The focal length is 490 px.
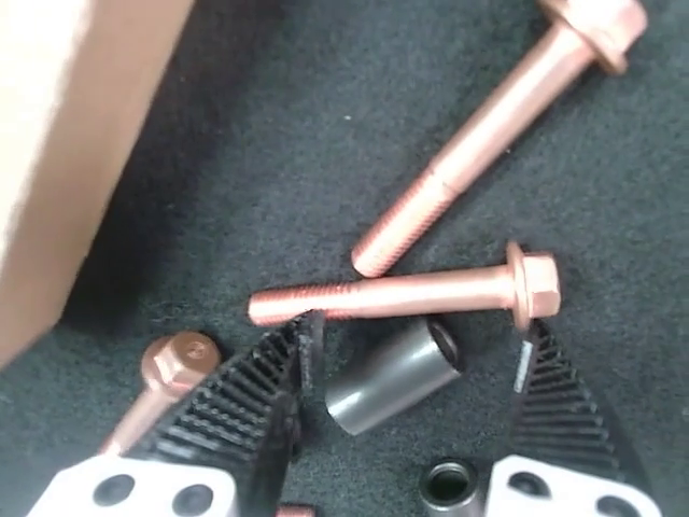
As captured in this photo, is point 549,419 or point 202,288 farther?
point 202,288

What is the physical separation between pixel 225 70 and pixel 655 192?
0.104 metres

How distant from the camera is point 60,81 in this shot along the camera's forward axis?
8.3cm

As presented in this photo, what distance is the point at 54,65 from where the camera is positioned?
3.24 inches

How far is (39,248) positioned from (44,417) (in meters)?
0.102

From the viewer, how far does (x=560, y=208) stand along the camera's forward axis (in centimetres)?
11.8

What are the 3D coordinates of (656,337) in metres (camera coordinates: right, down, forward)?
(0.083, 0.023, 0.129)

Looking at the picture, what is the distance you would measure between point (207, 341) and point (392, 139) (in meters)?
0.081

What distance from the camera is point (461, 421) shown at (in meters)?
0.153

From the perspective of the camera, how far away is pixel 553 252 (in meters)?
0.124

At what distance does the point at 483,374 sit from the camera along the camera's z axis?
143 mm

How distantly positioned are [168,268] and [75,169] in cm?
4.7

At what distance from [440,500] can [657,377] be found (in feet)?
0.238

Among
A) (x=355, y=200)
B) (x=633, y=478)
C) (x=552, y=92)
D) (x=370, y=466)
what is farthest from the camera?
(x=370, y=466)

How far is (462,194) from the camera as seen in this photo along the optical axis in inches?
4.77

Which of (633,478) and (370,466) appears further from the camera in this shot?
(370,466)

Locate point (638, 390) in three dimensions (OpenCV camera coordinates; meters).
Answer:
(0.083, 0.039, 0.137)

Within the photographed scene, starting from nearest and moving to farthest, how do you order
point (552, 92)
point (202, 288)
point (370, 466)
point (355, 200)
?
point (552, 92), point (355, 200), point (202, 288), point (370, 466)

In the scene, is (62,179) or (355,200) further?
(355,200)

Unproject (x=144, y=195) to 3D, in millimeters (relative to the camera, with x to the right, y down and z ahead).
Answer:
(-55, -16, 138)

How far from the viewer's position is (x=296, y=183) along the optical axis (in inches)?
5.01

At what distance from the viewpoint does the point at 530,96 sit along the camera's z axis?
100mm

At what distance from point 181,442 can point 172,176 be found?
0.073 m
